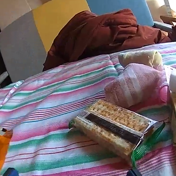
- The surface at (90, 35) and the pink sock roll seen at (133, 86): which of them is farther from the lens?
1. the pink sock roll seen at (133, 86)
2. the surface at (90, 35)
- 2.
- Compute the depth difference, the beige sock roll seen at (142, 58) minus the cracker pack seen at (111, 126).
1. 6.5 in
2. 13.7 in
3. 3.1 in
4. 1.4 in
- 3.
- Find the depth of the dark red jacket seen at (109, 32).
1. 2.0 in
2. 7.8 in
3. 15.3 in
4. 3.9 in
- 3.
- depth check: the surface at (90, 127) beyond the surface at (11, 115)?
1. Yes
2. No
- 2.
